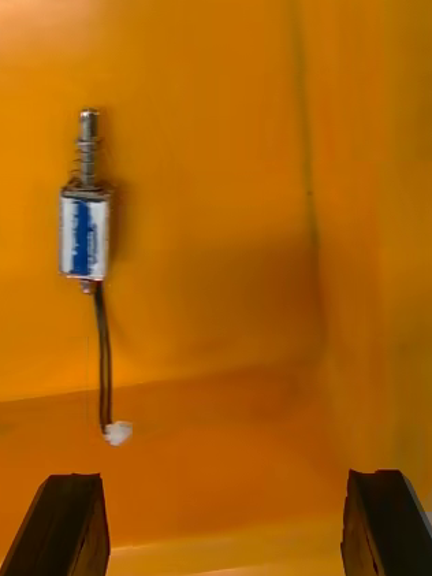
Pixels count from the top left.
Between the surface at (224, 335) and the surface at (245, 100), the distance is 0.088m.
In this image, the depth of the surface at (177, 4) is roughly 0.148m.
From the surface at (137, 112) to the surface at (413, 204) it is 0.093m.
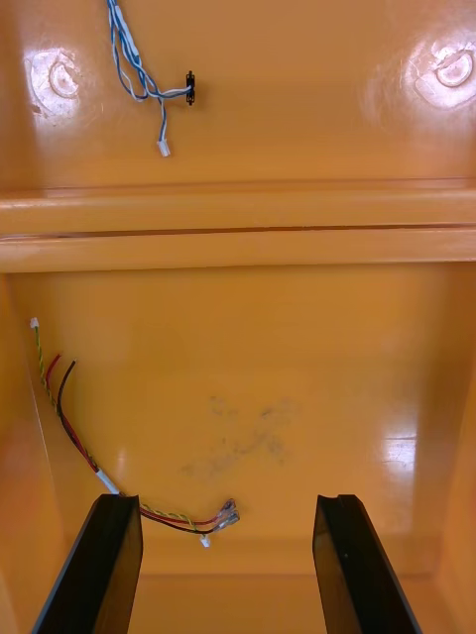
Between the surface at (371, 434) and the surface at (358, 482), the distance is 0.043m.
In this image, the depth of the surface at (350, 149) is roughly 0.218m.
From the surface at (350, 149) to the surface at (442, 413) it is 0.188m.
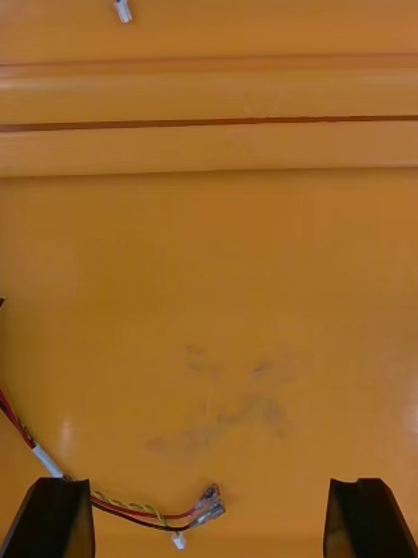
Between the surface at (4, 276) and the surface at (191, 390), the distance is 0.111m.
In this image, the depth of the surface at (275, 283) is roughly 0.257m.
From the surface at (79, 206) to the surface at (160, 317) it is 0.067m.
